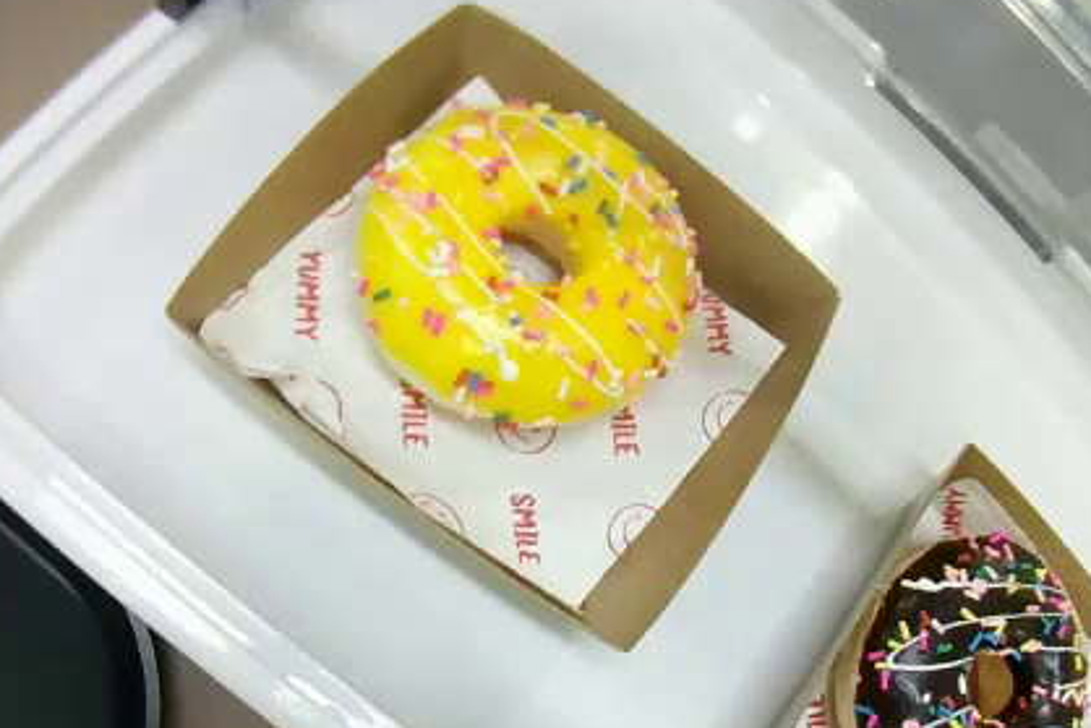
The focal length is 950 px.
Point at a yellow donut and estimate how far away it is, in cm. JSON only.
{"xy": [497, 345], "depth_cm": 22.7}
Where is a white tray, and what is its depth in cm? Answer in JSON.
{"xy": [264, 557], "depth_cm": 23.7}
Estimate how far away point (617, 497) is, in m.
0.261
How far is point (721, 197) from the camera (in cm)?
25.6
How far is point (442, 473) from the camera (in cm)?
24.9
